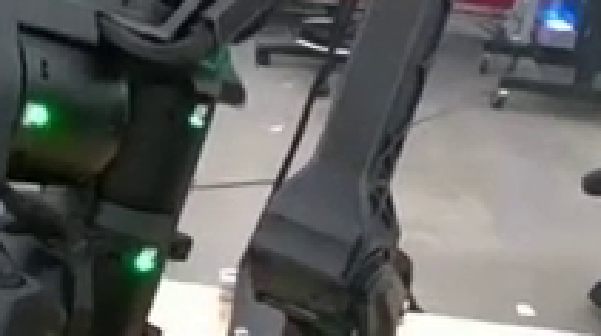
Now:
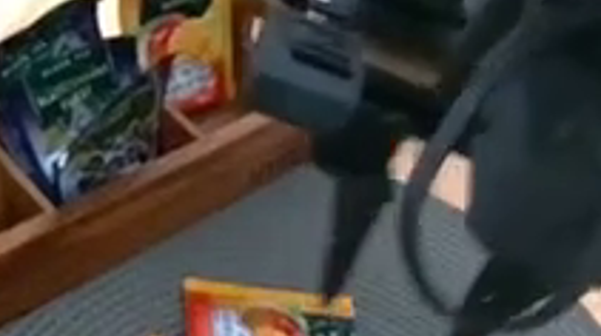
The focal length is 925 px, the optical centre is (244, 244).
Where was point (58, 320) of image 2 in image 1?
out of view
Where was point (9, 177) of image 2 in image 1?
out of view
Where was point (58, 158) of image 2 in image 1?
out of view
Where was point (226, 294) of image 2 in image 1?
out of view
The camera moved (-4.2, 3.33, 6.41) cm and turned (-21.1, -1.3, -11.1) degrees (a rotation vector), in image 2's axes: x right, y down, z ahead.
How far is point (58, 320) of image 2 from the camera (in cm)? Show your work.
In image 1: out of view, so can't triangulate
Depth ≈ 37.6 cm
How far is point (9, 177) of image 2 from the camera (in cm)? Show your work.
In image 1: out of view, so can't triangulate
Depth ≈ 35.1 cm
